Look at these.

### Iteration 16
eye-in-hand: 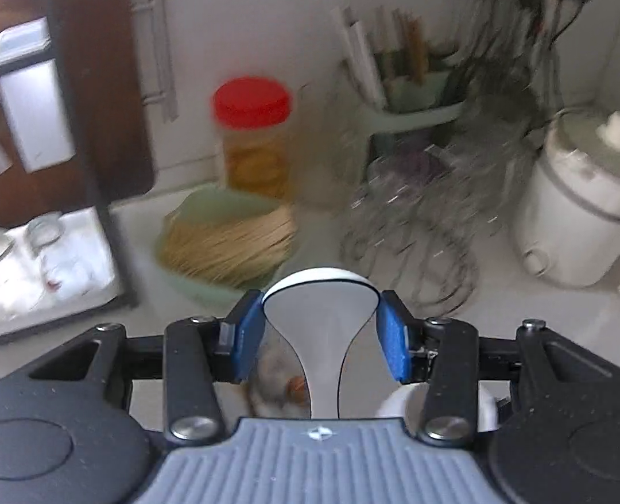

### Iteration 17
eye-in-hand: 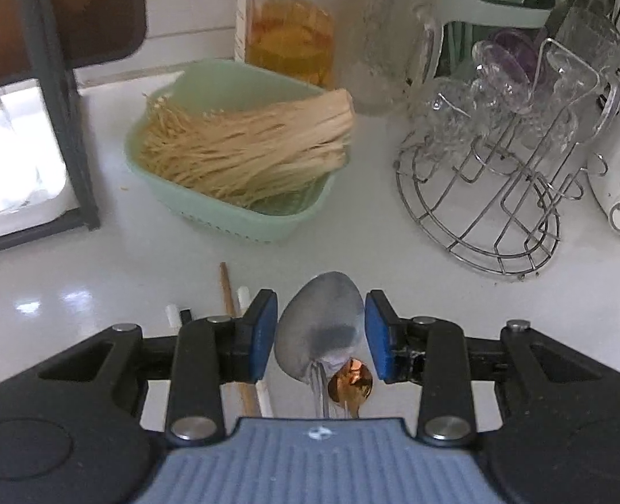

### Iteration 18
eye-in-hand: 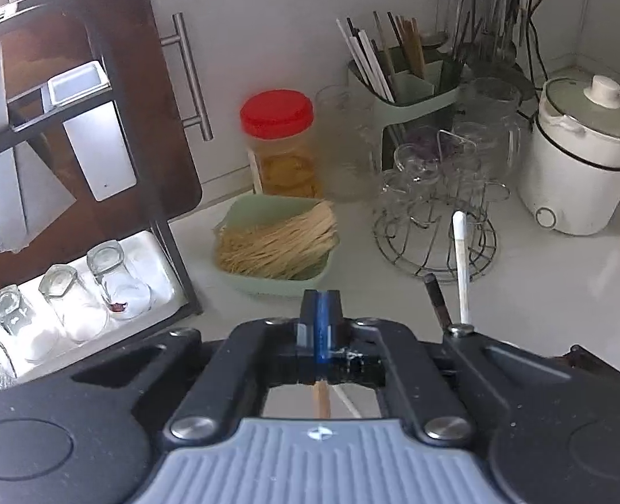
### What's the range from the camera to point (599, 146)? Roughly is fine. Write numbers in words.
Forty-four centimetres

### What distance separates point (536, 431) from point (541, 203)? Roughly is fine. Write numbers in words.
Fifty-eight centimetres

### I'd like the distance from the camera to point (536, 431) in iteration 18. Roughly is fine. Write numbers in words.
Six centimetres

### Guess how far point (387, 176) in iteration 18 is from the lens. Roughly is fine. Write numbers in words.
Fifty-two centimetres

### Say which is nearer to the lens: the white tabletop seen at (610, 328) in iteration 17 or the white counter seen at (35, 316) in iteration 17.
The white counter

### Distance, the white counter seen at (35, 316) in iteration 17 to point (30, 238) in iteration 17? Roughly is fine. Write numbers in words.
Six centimetres

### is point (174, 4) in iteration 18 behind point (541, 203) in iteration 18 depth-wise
No

